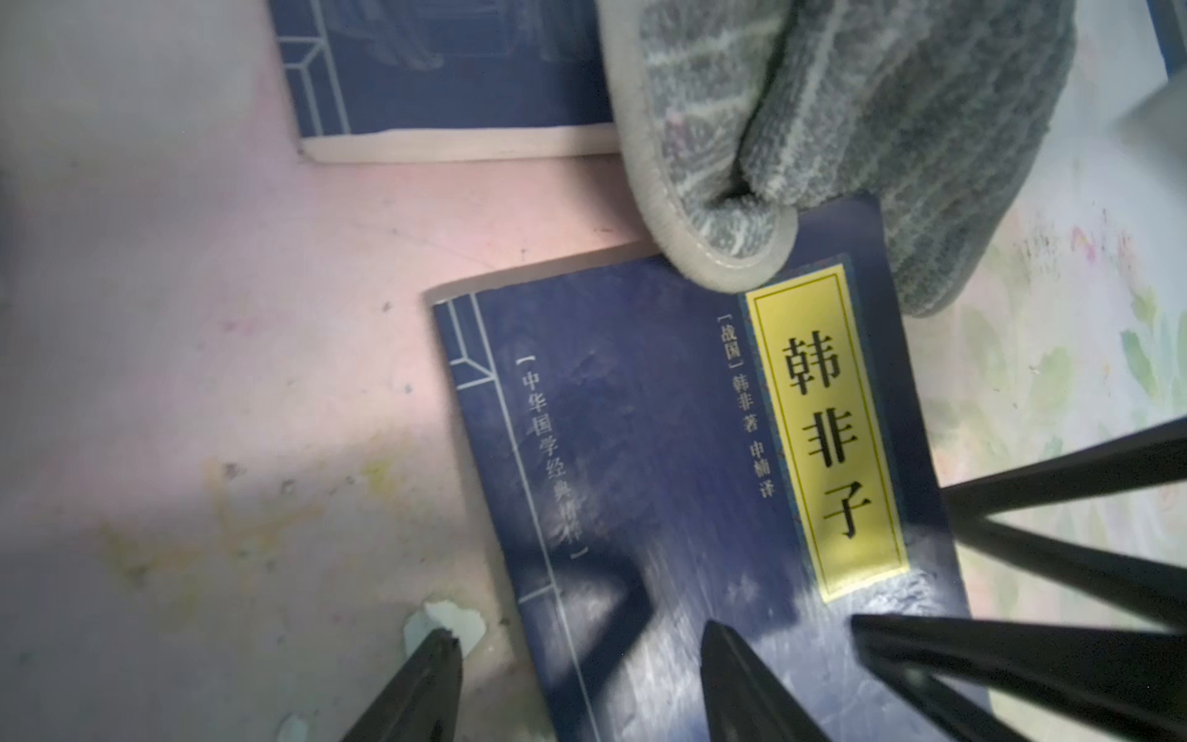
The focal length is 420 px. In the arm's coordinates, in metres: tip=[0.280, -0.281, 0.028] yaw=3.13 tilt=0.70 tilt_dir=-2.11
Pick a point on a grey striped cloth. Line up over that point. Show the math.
Grey striped cloth: at (835, 128)
Going straight down, the gripper lands at: (575, 626)
Error right in the picture ≈ 0.050 m
Error up in the picture ≈ 0.108 m
Picture right, in the arm's axes = (cos(yaw), sin(yaw)) = (cos(3.13), sin(3.13)) = (-1.000, 0.012)
Picture up, in the arm's axes = (-sin(yaw), cos(yaw)) = (-0.012, -1.000)
Move = error right × picture right + error up × picture up = 0.050 × (-1.000, 0.012) + 0.108 × (-0.012, -1.000) = (-0.051, -0.107) m
New position = tip + move = (0.280, -0.281) + (-0.051, -0.107) = (0.229, -0.388) m
Distance to move = √((-0.051)² + (-0.107)²) = 0.119 m
Lined up before moving (within 0.02 m)? 0.119 ≥ 0.02, so no
